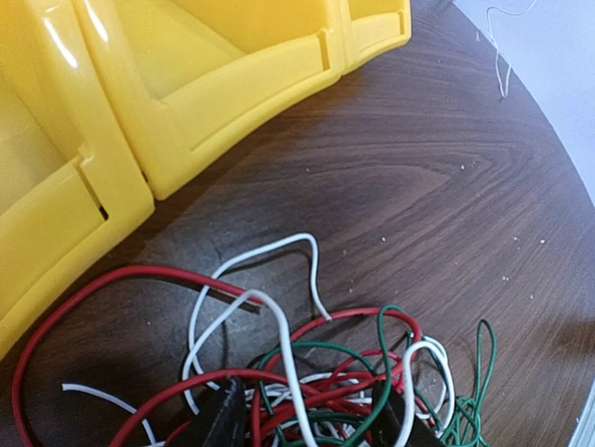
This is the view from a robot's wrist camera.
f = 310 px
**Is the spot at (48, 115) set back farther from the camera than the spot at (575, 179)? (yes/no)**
No

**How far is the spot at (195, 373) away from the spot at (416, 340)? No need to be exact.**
10 centimetres

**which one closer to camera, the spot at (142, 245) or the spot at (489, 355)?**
The spot at (142, 245)

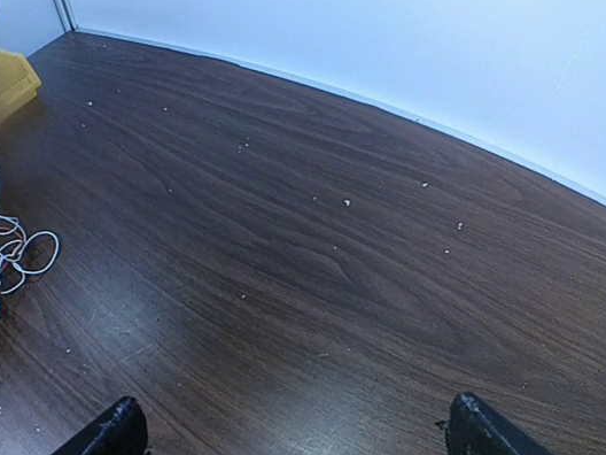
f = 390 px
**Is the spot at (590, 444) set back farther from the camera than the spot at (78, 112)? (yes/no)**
No

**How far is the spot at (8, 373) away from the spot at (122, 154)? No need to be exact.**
28 centimetres

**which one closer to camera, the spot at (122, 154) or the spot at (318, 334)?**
The spot at (318, 334)

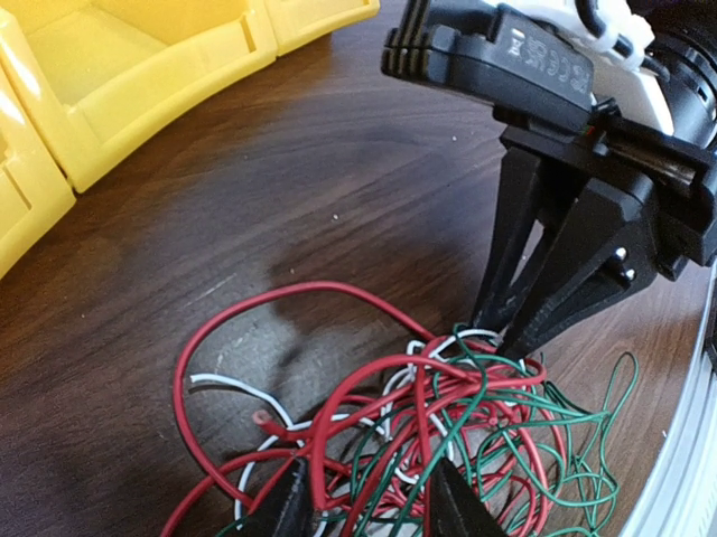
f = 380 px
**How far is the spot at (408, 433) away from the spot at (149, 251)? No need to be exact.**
12 centimetres

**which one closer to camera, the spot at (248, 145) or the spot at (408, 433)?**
The spot at (408, 433)

